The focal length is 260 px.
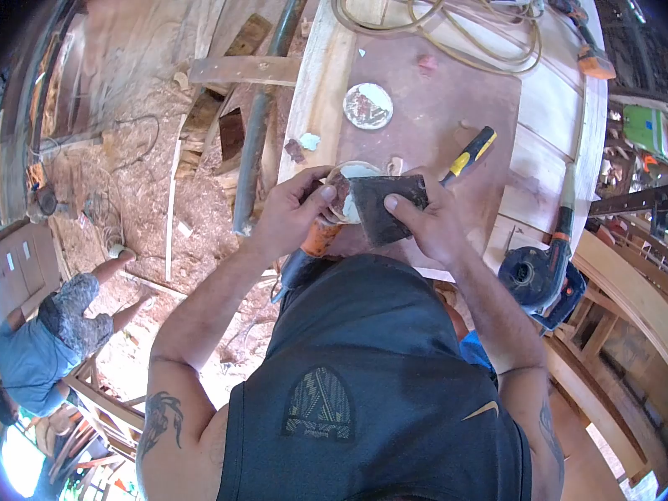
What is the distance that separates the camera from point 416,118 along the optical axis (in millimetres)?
403

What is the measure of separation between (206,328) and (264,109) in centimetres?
44.8

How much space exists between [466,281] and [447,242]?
62 mm

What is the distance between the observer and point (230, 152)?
32.82 inches

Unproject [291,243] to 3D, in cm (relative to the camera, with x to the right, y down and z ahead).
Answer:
(-5.3, -0.9, 32.1)

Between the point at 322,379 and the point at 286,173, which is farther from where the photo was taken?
the point at 286,173

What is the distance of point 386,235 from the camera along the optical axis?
0.36m

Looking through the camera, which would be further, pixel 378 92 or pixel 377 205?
pixel 378 92

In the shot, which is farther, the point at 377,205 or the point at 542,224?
the point at 542,224

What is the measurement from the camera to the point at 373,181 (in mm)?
319

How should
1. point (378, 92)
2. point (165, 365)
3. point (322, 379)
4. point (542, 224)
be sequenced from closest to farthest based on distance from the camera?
point (322, 379) < point (165, 365) < point (378, 92) < point (542, 224)

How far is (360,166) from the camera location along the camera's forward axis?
12.68 inches

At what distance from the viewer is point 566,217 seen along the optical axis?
368 millimetres

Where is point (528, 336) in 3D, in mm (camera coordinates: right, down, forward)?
(282, 121, 278)

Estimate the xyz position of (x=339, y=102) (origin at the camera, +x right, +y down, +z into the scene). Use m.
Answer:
(0.007, -0.260, 0.398)

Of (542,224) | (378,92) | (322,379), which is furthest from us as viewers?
(542,224)

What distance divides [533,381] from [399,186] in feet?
1.10

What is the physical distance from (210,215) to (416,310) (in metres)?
1.36

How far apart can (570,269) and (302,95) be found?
65.5cm

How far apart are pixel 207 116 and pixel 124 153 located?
3.732 feet

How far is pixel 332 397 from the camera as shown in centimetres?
18.0

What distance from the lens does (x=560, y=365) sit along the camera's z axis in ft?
3.84

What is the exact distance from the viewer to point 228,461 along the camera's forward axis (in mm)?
129
